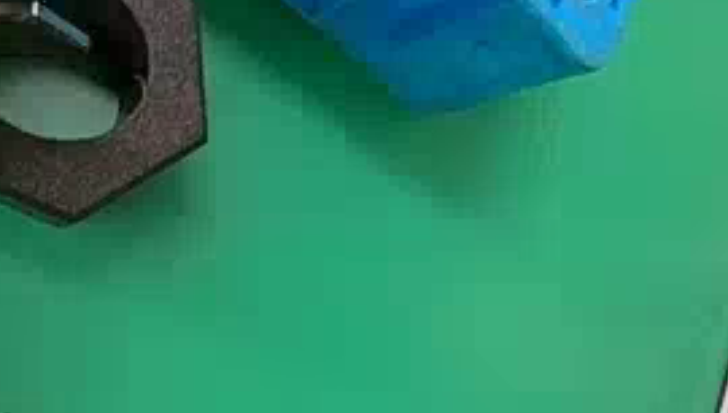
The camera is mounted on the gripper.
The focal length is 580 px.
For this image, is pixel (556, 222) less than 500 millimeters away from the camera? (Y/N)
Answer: Y
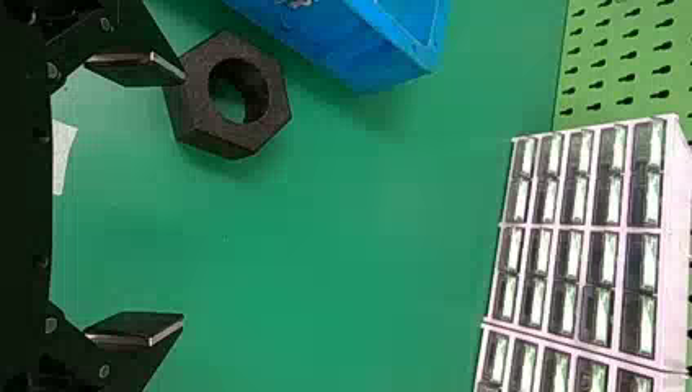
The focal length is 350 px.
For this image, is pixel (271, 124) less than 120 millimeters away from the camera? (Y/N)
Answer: N
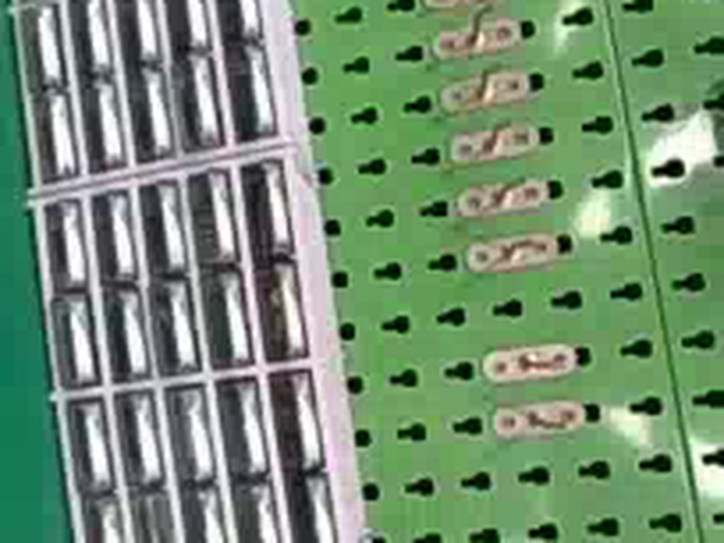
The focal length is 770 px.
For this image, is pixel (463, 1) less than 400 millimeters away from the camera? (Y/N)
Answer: N
